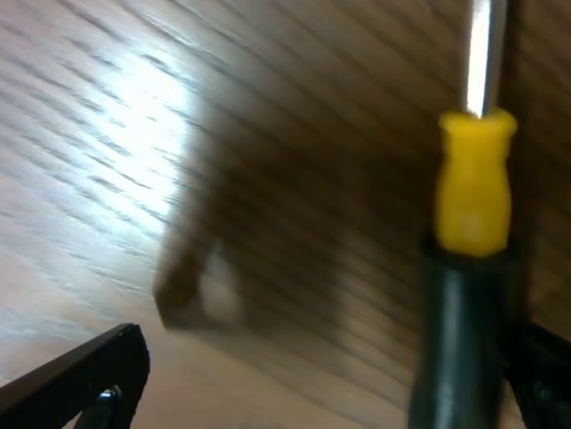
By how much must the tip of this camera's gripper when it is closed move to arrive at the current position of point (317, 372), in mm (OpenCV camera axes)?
(1, 10, 14)

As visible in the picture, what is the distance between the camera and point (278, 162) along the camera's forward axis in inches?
3.15

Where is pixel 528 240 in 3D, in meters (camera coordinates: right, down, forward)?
(0.052, 0.006, 0.078)

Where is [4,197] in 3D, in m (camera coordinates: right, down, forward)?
(-0.066, -0.004, 0.096)

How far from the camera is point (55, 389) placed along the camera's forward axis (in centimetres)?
6.9

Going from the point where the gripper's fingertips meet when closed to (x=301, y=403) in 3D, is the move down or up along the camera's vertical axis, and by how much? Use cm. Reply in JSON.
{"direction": "down", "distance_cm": 2.3}

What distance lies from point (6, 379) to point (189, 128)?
11.4 cm

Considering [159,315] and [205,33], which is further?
[159,315]

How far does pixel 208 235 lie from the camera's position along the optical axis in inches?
3.63

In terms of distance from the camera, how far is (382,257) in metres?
0.087

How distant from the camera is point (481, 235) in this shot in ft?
0.221

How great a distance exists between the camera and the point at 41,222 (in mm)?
98

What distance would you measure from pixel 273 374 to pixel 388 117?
0.262 ft

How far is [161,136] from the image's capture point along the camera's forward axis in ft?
0.268

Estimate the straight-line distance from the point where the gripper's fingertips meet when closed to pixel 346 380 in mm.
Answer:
21

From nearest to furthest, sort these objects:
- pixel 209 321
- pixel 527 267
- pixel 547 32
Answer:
pixel 547 32, pixel 527 267, pixel 209 321

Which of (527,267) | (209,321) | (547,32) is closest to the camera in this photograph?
(547,32)

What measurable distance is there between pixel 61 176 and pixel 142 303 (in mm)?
38

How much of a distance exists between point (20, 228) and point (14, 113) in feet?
0.099

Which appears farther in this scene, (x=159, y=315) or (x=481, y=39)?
(x=159, y=315)

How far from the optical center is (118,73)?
0.253ft

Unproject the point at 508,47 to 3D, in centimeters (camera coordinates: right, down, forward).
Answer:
(3.8, -2.9, 6.2)

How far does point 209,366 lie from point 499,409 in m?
0.077

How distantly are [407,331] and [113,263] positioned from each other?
0.252ft

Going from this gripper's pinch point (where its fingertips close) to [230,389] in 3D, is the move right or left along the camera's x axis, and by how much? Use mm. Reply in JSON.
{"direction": "left", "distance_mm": 25}

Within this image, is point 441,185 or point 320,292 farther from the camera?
point 320,292

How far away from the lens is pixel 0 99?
0.084 metres
